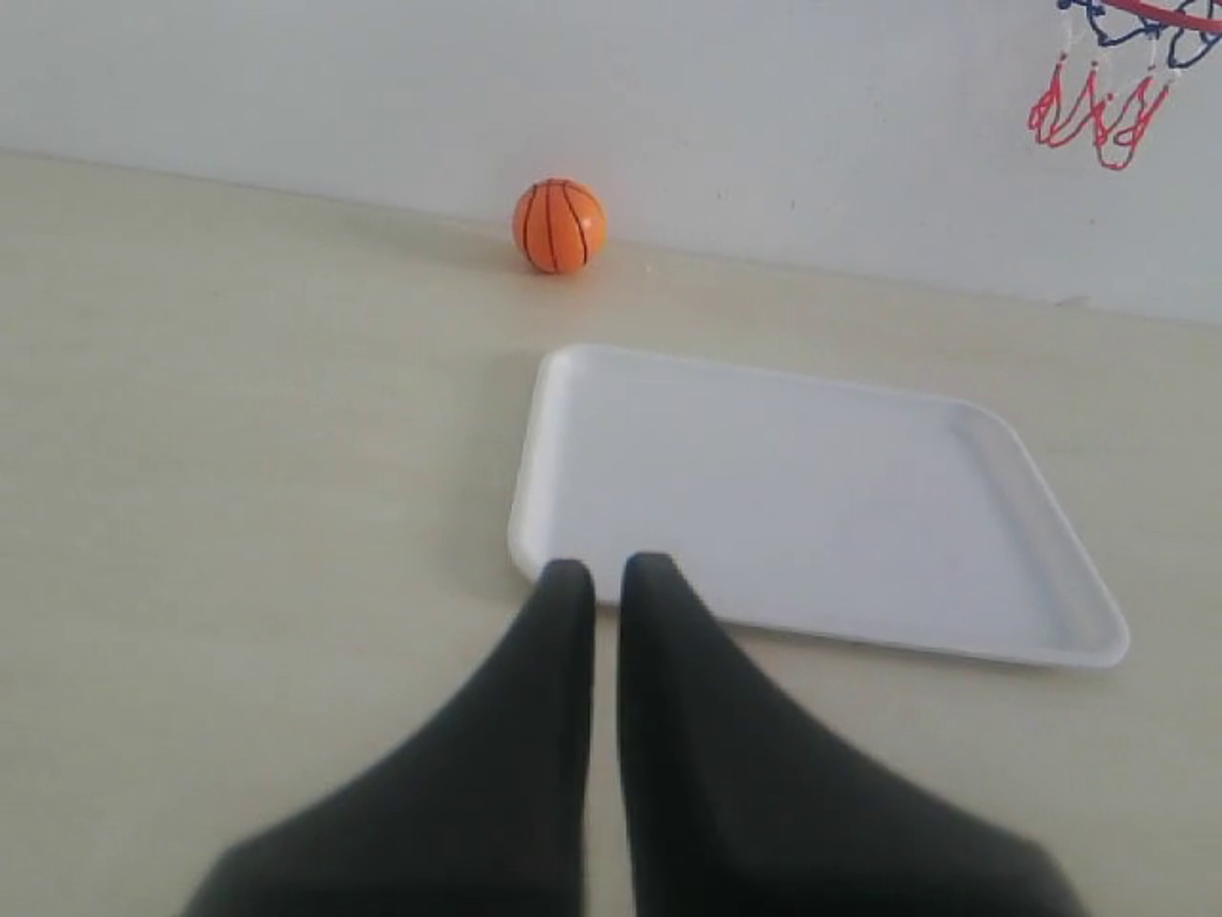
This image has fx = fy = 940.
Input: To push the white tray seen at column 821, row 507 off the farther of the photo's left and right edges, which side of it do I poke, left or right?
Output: Right.
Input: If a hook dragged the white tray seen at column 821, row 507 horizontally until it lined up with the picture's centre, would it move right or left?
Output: Left.
